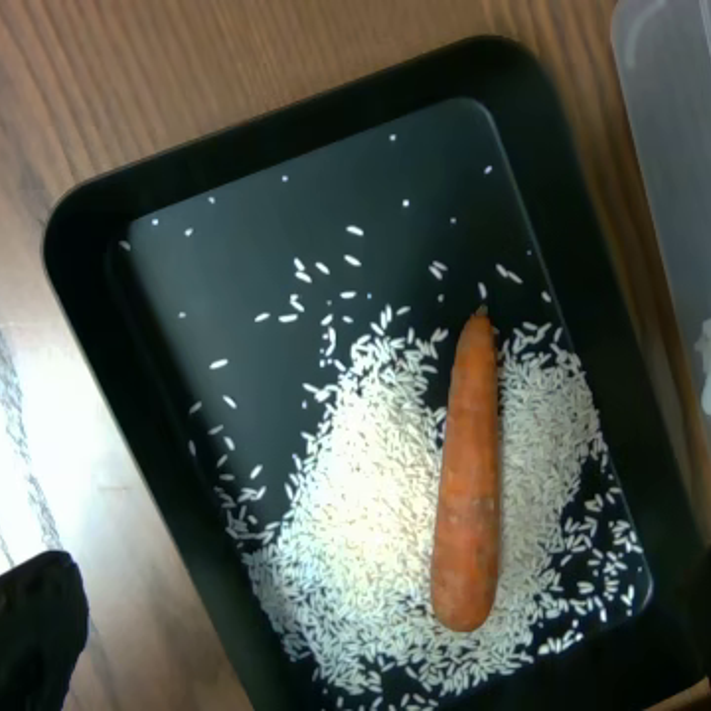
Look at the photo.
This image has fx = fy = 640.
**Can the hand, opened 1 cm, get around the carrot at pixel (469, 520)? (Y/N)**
N

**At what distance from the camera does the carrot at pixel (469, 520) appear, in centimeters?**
Estimated at 25.6 cm.

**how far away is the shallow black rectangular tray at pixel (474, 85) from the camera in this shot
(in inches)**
I'd estimate 10.0 in.

